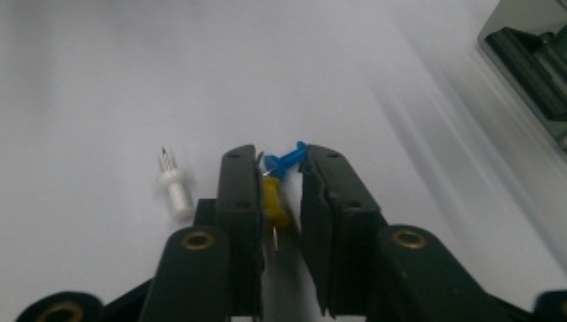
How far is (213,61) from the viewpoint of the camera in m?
0.14

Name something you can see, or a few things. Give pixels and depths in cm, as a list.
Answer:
- yellow pushpin (274, 199): 9.5 cm

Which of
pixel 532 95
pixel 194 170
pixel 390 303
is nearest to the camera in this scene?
pixel 390 303

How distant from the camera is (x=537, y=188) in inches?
4.78

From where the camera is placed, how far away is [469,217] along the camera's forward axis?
11.6cm

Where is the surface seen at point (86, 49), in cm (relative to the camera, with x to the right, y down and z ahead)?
(-7.4, -4.2, 13.8)

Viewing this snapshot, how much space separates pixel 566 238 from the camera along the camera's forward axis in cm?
11.4

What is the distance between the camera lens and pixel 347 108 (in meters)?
0.13

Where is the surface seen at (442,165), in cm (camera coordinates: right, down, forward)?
(4.8, 0.1, 12.3)

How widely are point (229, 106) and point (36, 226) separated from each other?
0.225ft

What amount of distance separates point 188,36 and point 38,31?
0.06 metres

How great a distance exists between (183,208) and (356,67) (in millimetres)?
79

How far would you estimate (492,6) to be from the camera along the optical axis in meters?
0.16

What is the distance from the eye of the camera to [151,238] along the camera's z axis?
106 mm

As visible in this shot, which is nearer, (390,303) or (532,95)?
(390,303)

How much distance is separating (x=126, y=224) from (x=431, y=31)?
0.13 meters

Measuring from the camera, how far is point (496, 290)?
0.349 feet

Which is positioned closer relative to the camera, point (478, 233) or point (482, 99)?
point (478, 233)
